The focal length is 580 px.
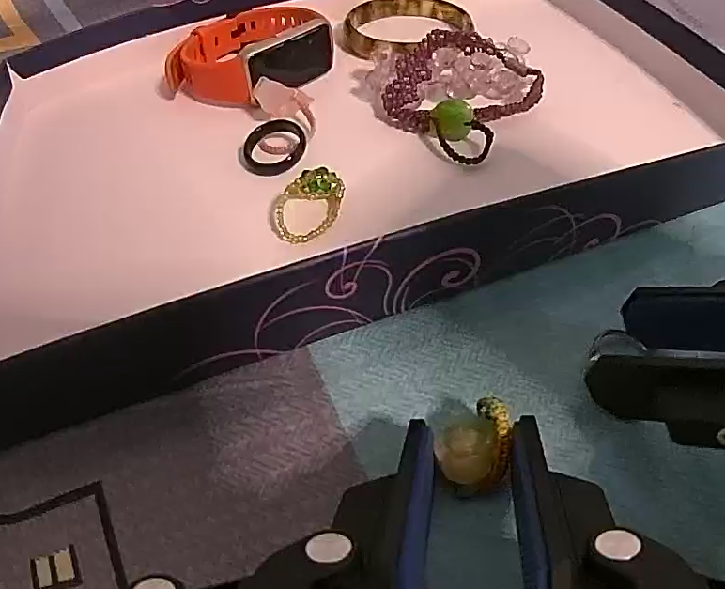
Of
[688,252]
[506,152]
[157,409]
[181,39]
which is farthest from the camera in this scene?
[181,39]

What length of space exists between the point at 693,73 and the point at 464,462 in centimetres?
20.4

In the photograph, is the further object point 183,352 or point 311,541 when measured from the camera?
point 183,352

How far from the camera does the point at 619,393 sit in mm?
123

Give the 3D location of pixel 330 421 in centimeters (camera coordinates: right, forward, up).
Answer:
(-0.8, 13.6, -3.0)

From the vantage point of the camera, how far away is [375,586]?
0.075m

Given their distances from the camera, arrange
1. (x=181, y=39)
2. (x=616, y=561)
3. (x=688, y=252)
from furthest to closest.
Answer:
(x=181, y=39) → (x=688, y=252) → (x=616, y=561)

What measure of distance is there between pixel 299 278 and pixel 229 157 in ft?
0.299

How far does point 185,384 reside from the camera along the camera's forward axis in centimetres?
14.2

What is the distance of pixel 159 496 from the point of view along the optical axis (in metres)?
0.126

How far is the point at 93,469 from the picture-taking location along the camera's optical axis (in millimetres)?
130

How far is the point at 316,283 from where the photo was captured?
0.132 m

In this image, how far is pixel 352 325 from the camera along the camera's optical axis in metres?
0.149

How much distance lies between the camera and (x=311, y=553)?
8.0cm

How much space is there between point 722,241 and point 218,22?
0.753 feet

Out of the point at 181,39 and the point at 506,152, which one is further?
the point at 181,39

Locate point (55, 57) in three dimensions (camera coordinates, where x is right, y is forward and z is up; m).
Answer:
(-0.150, 0.230, 0.108)

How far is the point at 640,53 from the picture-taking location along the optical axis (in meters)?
0.238

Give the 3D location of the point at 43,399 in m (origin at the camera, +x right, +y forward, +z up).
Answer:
(-0.079, 0.125, -0.025)

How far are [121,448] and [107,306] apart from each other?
45 millimetres

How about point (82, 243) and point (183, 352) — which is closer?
point (183, 352)

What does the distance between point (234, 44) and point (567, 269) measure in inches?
7.34

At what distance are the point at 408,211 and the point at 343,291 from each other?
2.03 inches
